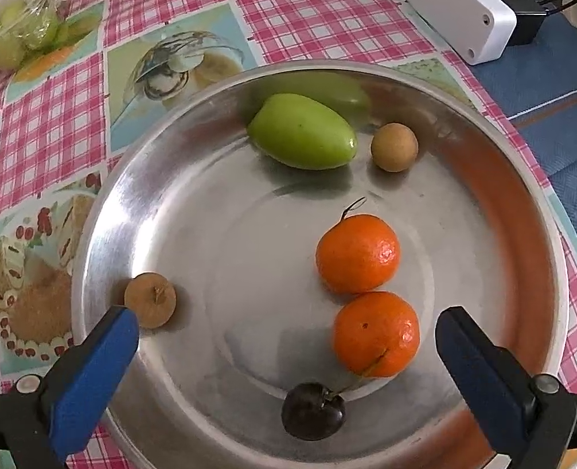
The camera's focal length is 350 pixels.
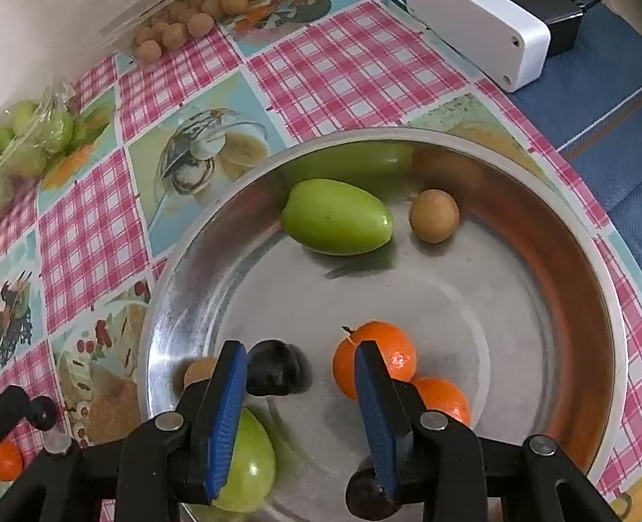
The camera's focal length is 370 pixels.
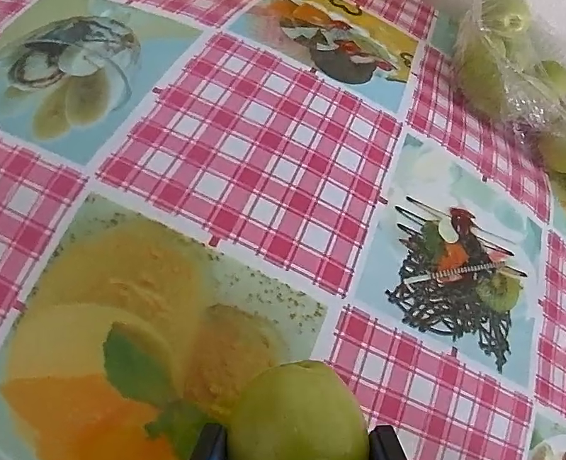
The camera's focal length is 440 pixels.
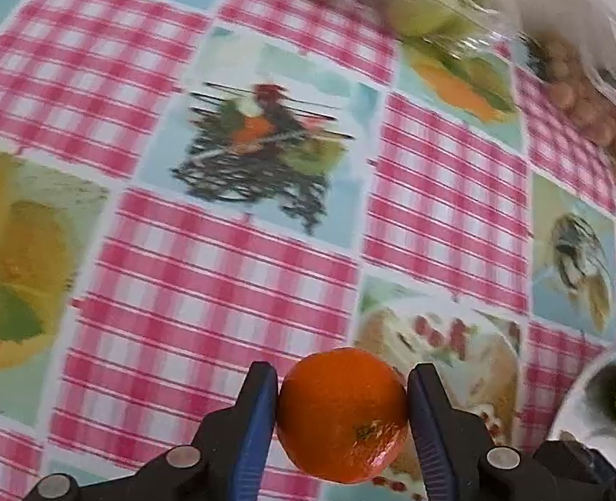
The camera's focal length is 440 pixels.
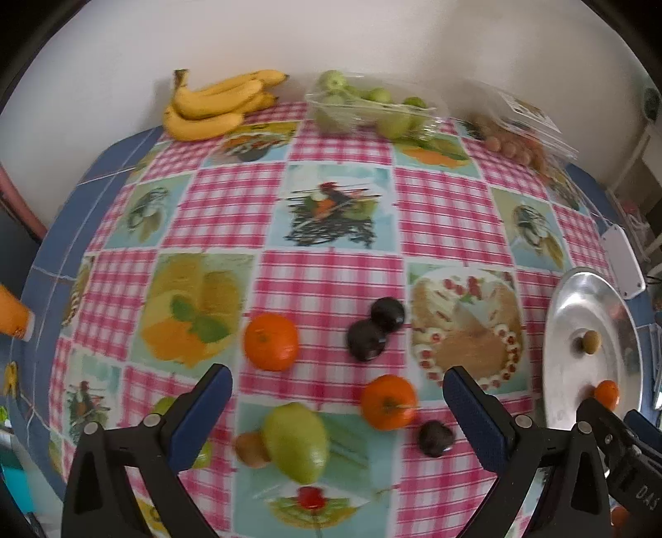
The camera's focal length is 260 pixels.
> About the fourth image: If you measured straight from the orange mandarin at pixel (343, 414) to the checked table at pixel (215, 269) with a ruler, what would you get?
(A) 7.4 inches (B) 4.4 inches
(B) 4.4 inches
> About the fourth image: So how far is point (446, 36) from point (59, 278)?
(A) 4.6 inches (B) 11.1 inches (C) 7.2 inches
(B) 11.1 inches
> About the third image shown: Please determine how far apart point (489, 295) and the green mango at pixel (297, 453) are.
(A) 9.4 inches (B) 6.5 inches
(B) 6.5 inches
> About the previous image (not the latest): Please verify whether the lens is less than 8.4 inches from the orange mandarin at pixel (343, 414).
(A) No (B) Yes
(B) Yes
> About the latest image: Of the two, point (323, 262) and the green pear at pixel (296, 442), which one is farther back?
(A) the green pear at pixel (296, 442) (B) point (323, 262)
(B) point (323, 262)
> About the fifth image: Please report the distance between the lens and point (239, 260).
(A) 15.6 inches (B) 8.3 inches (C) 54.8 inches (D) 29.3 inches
(B) 8.3 inches
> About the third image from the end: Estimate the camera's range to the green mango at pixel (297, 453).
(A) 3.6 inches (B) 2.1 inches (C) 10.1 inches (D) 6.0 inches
(A) 3.6 inches
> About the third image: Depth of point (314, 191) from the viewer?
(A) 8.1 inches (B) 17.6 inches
(A) 8.1 inches
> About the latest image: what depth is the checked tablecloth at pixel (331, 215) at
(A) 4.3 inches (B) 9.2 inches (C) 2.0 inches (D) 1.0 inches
(B) 9.2 inches
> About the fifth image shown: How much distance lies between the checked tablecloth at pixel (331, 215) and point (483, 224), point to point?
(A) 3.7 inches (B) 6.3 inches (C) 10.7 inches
(B) 6.3 inches
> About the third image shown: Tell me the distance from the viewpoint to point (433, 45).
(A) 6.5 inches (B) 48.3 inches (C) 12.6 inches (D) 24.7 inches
(C) 12.6 inches
